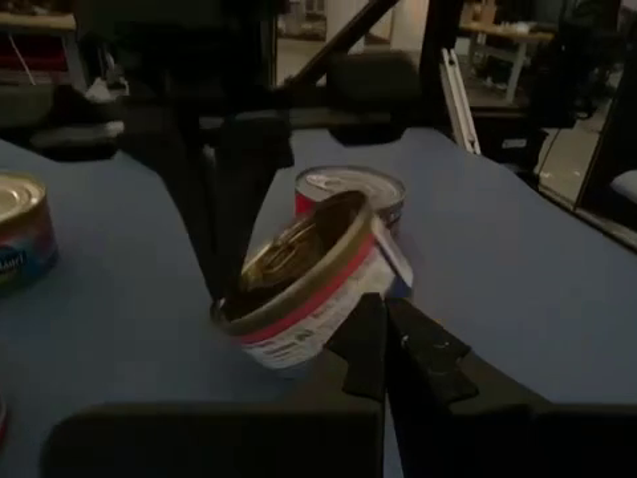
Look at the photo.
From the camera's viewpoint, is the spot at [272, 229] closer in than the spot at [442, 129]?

Yes.

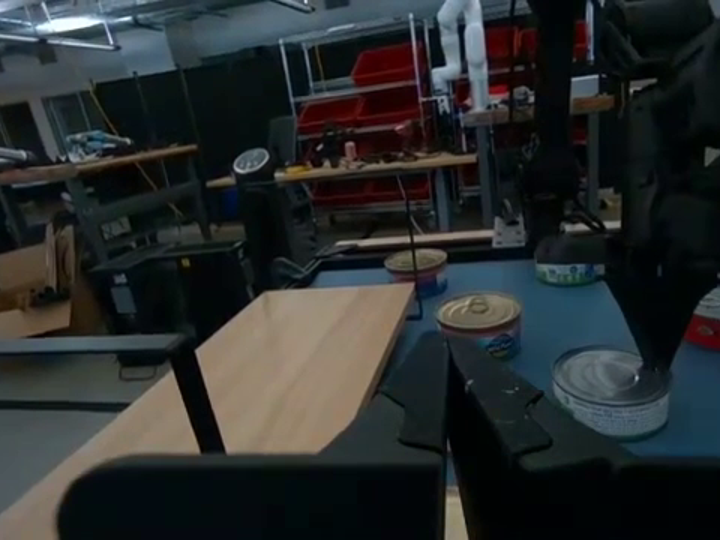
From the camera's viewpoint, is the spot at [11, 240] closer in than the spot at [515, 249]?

No.

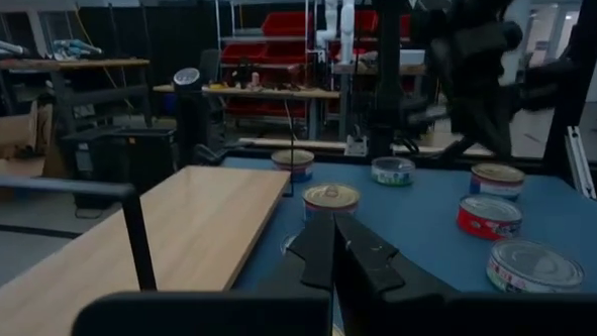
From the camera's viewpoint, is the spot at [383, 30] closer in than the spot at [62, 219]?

Yes.

